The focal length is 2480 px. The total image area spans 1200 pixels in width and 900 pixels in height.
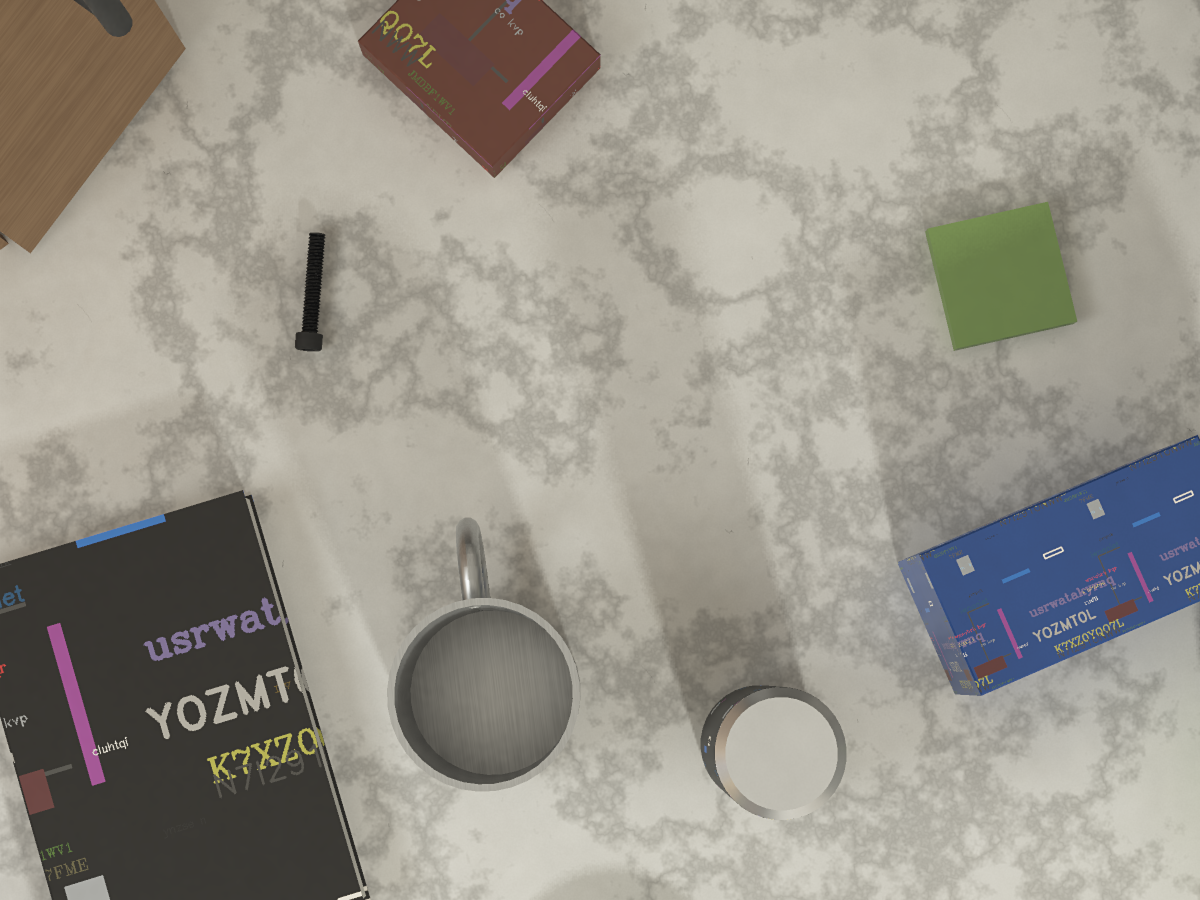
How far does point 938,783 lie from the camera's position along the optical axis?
112.3 cm

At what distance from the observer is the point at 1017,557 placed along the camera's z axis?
3.461 ft

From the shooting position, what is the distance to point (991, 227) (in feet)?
3.729

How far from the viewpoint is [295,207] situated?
1.145 meters

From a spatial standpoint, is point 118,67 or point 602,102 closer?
point 118,67

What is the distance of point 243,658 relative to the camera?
1.097 metres

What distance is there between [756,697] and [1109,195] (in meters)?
0.317

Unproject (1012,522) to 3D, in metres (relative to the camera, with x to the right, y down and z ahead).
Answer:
(0.176, 0.031, 1.056)

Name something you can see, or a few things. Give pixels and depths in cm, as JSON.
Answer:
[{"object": "box", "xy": [1063, 572], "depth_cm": 105.4}, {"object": "can", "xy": [774, 750], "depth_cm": 99.1}]

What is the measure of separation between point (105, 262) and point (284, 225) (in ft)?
0.276

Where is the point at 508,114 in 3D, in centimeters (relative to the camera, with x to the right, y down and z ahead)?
(-4.1, -15.2, 112.1)

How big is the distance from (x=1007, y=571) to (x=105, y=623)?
39.6 cm

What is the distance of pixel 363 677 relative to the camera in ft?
3.694

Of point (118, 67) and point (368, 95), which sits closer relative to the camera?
point (118, 67)

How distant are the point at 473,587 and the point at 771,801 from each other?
6.17 inches

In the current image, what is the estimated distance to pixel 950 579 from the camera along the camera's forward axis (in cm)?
105.4

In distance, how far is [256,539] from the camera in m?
1.102
